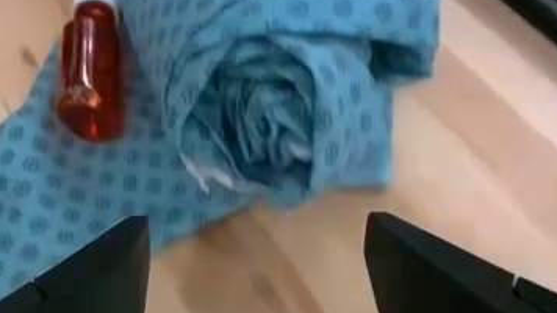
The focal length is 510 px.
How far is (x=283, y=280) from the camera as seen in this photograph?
269 millimetres

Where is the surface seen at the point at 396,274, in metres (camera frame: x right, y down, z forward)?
(0.021, 0.021, 0.095)

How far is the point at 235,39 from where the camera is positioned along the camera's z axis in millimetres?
216

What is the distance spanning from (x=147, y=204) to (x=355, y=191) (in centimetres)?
11.6

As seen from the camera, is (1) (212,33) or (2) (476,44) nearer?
(1) (212,33)

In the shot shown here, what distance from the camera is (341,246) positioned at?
27.7 centimetres

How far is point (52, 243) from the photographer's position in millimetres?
252

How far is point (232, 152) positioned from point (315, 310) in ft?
0.30

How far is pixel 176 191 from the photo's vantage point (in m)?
0.27

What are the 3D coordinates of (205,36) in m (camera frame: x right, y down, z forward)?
(-0.032, -0.052, 0.220)

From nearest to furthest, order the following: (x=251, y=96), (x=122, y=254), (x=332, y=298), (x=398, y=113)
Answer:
(x=122, y=254) < (x=251, y=96) < (x=332, y=298) < (x=398, y=113)

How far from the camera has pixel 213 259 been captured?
0.27m

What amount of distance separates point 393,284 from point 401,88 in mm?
239

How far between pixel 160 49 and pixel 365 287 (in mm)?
159

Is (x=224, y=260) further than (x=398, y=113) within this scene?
No

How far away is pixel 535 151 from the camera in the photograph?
0.30m

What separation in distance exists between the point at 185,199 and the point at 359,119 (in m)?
0.10

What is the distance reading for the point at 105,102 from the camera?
0.892 feet

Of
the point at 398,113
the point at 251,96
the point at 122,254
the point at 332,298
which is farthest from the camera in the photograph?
the point at 398,113

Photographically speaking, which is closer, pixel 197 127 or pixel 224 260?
pixel 197 127

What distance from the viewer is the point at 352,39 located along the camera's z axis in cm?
22.6

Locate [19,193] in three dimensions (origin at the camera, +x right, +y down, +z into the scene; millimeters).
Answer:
(-137, 19, 256)

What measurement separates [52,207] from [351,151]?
0.16 m
